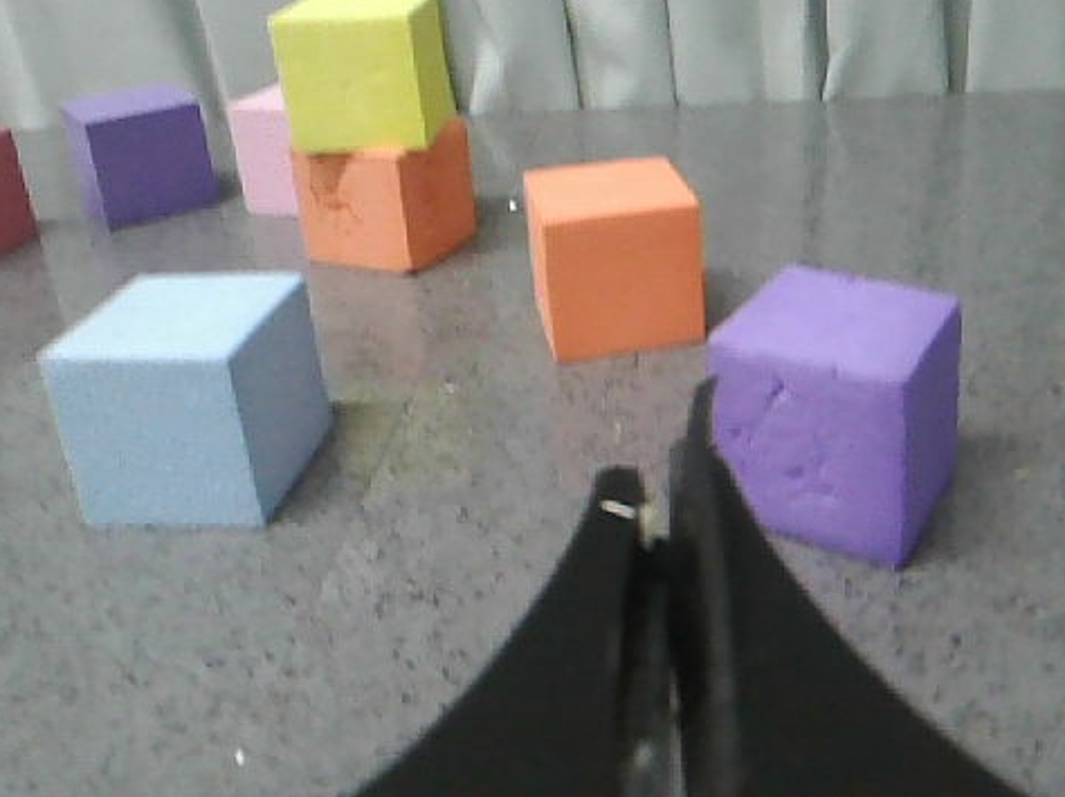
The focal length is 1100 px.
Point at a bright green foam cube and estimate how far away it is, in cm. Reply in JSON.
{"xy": [360, 52], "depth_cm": 49.0}
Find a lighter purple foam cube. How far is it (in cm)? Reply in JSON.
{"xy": [834, 367], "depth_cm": 29.9}
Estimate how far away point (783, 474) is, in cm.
32.0
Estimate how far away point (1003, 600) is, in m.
0.30
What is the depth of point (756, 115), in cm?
75.3
